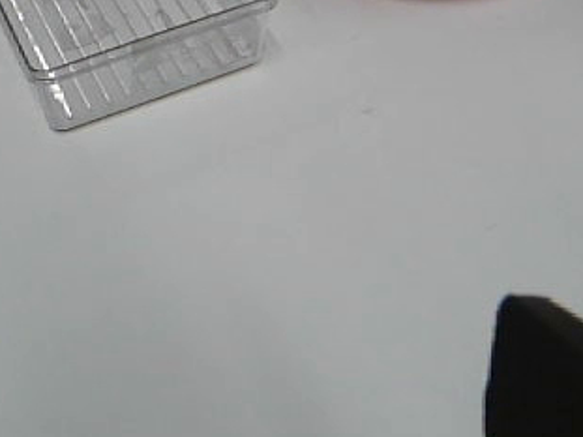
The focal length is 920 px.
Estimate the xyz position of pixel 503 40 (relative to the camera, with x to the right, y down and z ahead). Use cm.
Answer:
(11.5, -9.8, 52.0)

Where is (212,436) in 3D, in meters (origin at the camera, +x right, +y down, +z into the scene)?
(-0.032, 0.086, 0.378)

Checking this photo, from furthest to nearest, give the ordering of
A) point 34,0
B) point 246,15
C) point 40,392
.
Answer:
point 34,0, point 246,15, point 40,392

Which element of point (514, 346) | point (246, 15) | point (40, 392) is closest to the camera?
point (514, 346)

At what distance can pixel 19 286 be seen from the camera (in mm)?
411

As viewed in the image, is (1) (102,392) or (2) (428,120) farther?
(2) (428,120)

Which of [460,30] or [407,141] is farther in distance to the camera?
[460,30]

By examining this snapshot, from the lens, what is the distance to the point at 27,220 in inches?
17.00

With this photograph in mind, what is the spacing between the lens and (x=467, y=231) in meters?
0.44

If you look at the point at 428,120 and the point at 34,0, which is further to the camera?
the point at 34,0

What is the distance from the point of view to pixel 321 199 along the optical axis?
449 millimetres

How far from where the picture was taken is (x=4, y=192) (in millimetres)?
440

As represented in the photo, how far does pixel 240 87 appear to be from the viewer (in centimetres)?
49.0

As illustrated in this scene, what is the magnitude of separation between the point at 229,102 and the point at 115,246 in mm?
106

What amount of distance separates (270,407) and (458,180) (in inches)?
5.88

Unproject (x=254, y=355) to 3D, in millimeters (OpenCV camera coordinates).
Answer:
(-16, 57, 399)

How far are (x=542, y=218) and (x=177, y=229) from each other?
0.17 m

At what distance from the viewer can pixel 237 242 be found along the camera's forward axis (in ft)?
1.42

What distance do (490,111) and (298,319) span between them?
0.16 meters

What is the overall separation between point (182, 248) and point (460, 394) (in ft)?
0.44

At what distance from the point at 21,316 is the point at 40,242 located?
3.8 cm

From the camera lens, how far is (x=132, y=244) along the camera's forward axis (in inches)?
16.83

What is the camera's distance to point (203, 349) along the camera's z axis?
0.40 meters
